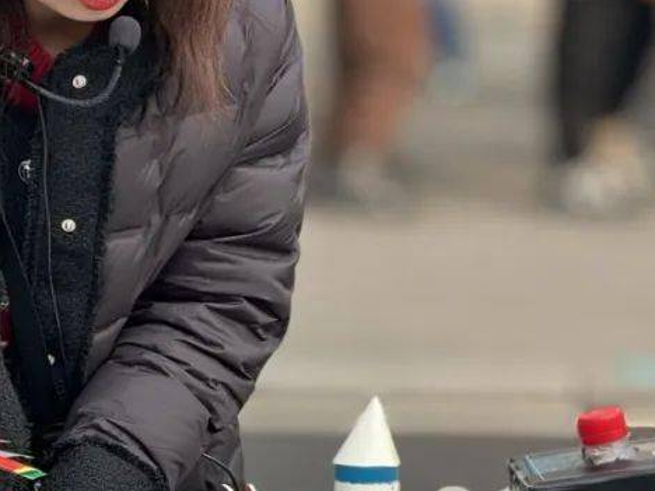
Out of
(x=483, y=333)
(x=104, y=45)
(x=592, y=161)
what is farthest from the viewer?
(x=592, y=161)

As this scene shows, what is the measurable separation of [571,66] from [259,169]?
1320 cm

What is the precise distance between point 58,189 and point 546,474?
4.04 feet

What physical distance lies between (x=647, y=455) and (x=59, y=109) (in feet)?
4.04

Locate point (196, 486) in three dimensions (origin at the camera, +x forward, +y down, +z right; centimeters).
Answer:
(660, 29, -16)

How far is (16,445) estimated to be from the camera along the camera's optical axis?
6320 millimetres

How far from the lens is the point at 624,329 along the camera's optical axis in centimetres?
1652

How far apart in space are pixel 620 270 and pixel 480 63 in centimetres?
1137

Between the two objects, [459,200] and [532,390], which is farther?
[459,200]

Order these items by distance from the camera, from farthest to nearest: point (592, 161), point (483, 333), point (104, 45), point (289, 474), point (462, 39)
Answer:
point (462, 39) > point (592, 161) > point (483, 333) > point (289, 474) > point (104, 45)

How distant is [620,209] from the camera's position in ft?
66.5

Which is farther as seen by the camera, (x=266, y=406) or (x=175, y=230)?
(x=266, y=406)

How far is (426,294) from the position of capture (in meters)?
17.5

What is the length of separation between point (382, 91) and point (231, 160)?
13863mm

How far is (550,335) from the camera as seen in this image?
1640 cm

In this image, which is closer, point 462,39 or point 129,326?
point 129,326

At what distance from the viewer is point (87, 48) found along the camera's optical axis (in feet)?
20.3

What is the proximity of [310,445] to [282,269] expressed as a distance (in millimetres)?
7359

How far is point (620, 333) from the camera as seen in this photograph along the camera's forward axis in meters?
16.4

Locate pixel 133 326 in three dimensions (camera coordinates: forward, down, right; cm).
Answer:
(652, 10, -23)

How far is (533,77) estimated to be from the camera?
28.6 m

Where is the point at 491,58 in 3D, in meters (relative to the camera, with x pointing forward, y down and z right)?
(30.15, -1.03, 0.90)

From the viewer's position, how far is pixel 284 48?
21.3 feet
